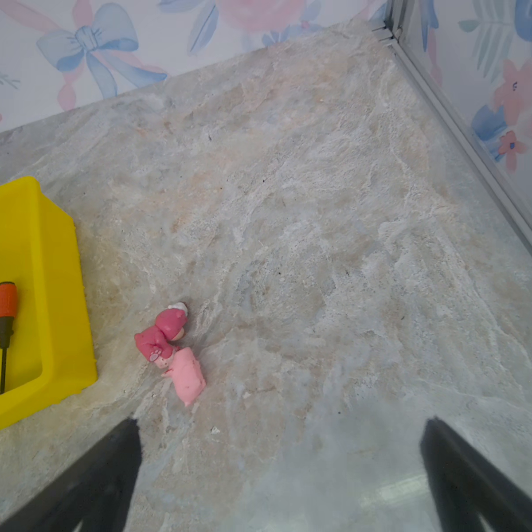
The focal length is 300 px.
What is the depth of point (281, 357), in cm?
31.1
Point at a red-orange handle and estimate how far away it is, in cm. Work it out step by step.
Position in the image: (7, 291)
Edges: (6, 281), (6, 316)
Span in pixels = 316 - 281 = 35 px
Real span ~ 4.0 cm
Distance from the camera = focal length * real span / span in pixels = 300 * 4.0 / 35 = 34.3 cm
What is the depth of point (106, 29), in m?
0.45
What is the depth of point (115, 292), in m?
0.36
